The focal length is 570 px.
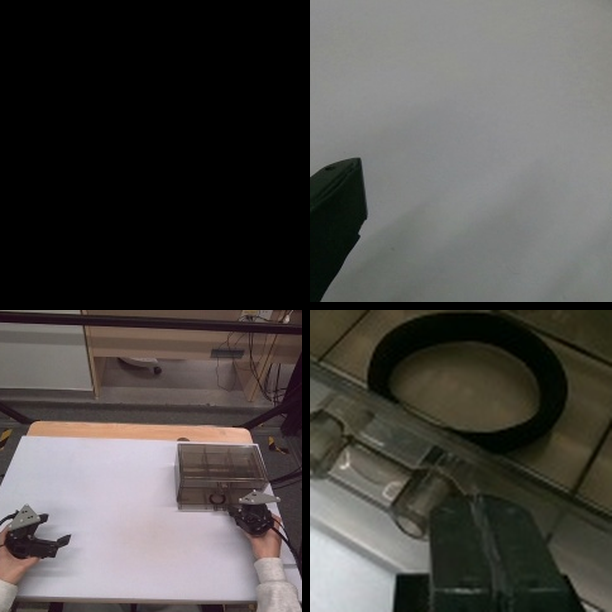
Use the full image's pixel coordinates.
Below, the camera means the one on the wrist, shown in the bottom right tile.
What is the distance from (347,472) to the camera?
0.319ft

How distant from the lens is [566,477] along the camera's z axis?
0.410ft

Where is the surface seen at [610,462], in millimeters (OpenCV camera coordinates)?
(36, 1, 140)

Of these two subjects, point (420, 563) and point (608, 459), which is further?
point (608, 459)

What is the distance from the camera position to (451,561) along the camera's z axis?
3.05 inches

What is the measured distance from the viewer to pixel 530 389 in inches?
5.63

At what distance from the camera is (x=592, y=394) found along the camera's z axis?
0.146m

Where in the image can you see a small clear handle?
(371,459)

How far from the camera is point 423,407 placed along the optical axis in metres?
0.137

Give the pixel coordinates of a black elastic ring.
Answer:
(467, 381)

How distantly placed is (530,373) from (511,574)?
8.2 cm

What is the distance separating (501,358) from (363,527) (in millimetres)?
59

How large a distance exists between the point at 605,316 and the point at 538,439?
0.035 metres

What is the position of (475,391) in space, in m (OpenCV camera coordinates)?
(0.003, -0.017, 0.141)

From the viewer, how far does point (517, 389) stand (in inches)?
5.62

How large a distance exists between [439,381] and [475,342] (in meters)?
0.019

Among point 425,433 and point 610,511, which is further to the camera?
point 610,511

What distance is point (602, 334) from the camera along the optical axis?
4.00 inches
